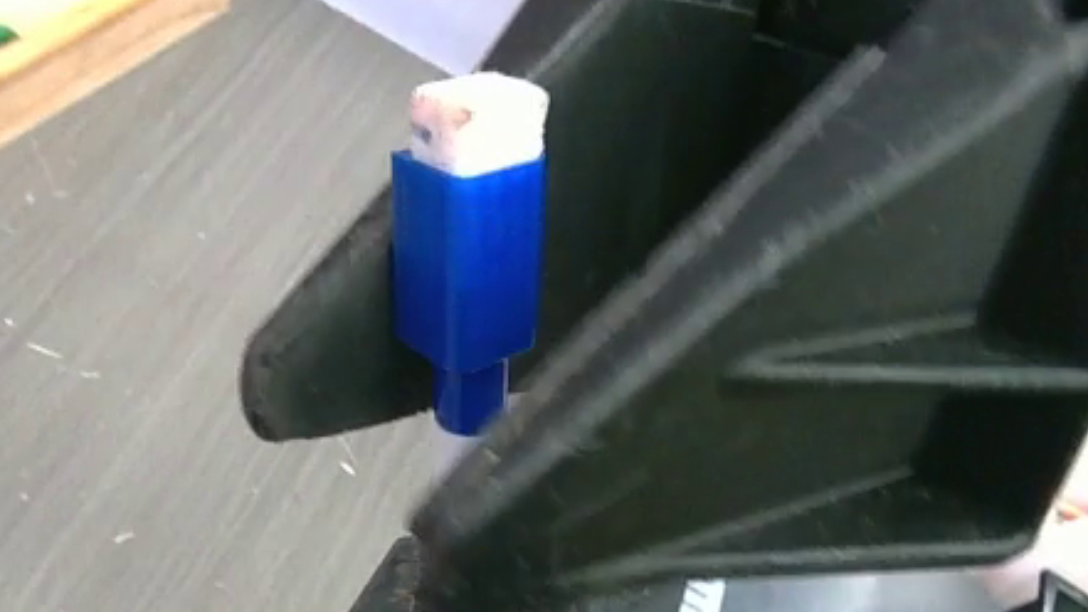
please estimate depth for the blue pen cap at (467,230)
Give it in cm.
Roughly 9.9 cm.
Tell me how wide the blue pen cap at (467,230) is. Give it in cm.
roughly 1.6 cm
